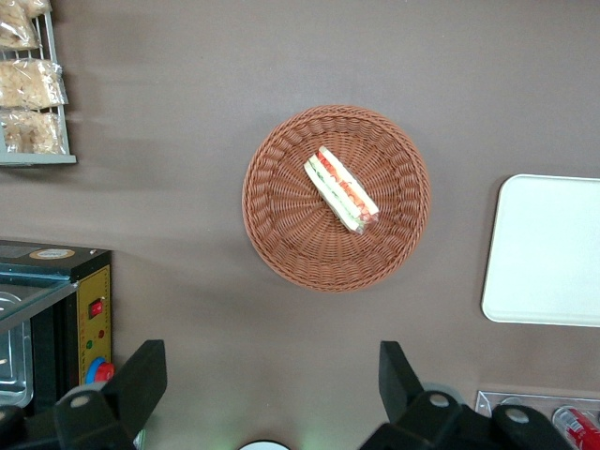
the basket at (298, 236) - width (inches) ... 11.4
